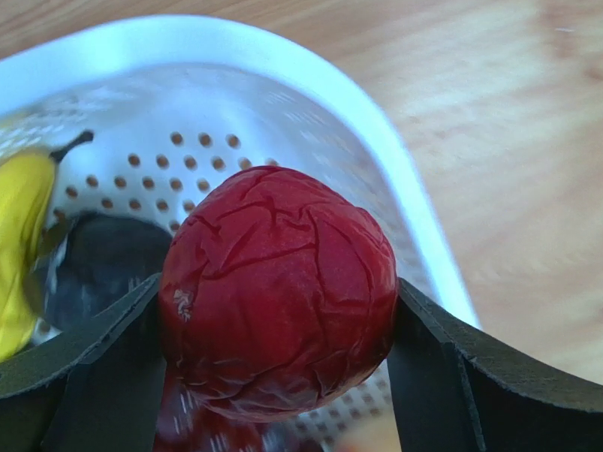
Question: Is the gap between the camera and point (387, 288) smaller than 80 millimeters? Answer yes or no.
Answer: no

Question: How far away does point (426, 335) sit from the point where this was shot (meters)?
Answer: 0.104 meters

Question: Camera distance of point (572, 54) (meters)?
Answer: 0.227 meters

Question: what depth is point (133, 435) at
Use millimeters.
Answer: 104 millimeters

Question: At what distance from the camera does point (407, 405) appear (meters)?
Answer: 0.119 meters

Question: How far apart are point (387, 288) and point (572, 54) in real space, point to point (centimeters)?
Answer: 17.8 centimeters

